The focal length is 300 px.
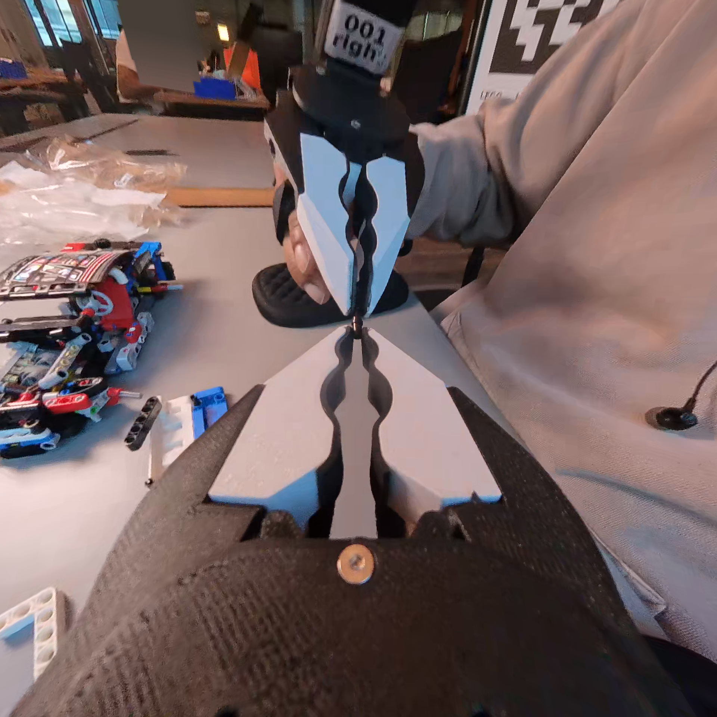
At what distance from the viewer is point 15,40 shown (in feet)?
12.887

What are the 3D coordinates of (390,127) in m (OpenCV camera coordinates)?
(0.019, -0.141, 0.184)

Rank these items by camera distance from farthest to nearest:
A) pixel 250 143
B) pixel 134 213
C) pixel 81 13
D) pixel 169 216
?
pixel 81 13, pixel 250 143, pixel 169 216, pixel 134 213

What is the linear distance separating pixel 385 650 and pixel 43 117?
197.23 inches

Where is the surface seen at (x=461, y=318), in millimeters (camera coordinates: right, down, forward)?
(113, -44, 332)

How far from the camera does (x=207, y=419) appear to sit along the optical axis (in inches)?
9.02

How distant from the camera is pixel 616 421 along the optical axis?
17.4 cm

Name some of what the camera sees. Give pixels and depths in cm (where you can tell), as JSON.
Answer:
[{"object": "part-built lego car", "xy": [77, 329], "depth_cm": 22.3}, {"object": "black beam", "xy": [142, 424], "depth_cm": 19.7}, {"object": "small black pin", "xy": [357, 322]}]

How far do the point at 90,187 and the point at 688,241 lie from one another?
2.222 ft

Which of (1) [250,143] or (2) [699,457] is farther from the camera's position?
(1) [250,143]

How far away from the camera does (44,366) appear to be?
0.715ft

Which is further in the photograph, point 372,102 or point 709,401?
point 372,102

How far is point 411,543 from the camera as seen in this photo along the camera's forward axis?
5.3cm

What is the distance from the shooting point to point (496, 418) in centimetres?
24.9

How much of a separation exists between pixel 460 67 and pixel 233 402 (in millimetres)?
3077

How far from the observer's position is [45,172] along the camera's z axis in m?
0.463

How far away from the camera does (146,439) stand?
0.213 meters

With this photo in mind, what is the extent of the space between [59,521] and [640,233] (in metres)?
0.390
